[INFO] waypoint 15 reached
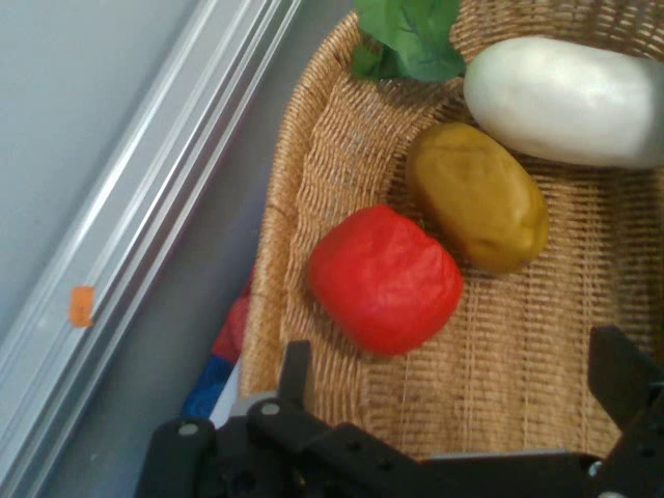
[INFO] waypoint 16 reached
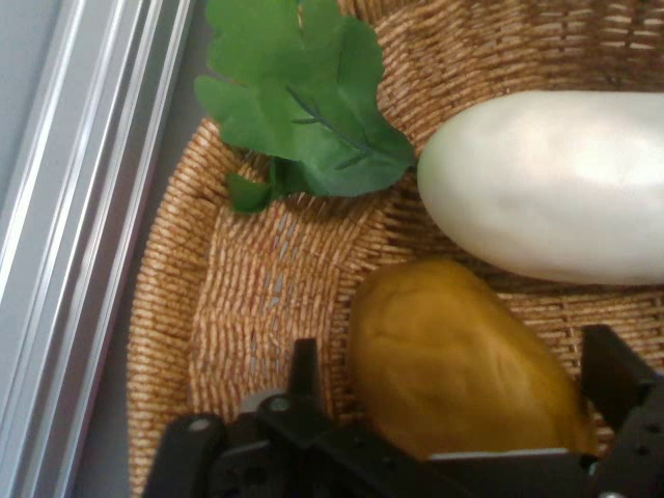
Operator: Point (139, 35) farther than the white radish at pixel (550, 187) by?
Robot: About 233mm
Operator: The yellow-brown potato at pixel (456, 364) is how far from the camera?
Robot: About 174mm
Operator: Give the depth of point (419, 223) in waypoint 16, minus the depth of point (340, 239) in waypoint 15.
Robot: -65mm
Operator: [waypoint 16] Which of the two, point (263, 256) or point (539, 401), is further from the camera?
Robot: Point (263, 256)
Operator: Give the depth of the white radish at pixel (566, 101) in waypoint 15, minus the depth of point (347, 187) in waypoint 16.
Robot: 99mm
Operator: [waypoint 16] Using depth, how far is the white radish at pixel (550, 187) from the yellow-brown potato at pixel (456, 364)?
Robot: About 56mm
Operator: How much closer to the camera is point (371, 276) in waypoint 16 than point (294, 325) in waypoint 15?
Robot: 108mm
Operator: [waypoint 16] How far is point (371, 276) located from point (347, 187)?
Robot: About 32mm
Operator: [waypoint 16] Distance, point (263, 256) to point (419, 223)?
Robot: About 62mm
